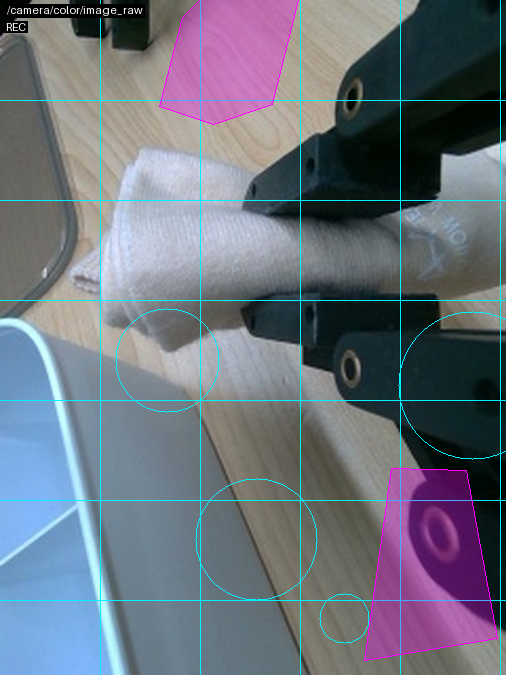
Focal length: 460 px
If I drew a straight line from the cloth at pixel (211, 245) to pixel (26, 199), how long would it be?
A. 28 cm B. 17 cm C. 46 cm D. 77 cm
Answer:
A
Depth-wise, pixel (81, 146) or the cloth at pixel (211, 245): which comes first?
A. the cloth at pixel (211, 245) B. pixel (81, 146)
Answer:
A
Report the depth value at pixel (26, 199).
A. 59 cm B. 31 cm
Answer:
B
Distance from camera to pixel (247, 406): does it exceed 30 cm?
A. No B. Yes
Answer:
A
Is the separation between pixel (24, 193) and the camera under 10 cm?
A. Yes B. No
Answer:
B
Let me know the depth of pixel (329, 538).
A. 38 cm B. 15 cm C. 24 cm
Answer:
B
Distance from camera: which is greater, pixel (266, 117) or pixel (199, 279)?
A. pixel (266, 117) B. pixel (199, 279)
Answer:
A
